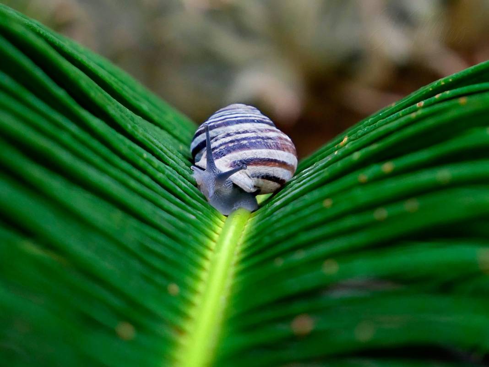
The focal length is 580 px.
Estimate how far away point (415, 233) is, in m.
0.060
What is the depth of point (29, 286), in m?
0.057
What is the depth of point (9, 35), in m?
0.065
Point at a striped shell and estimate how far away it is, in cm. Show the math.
Location: (247, 149)
Opposite edges: (203, 123), (293, 174)
Size in pixels = √((293 − 203)² + (174 − 123)²) = 103 px
True size ≈ 1.7 cm
Distance from the camera = focal length × true size / size in pixels = 580 × 1.7 / 103 = 9.6 cm
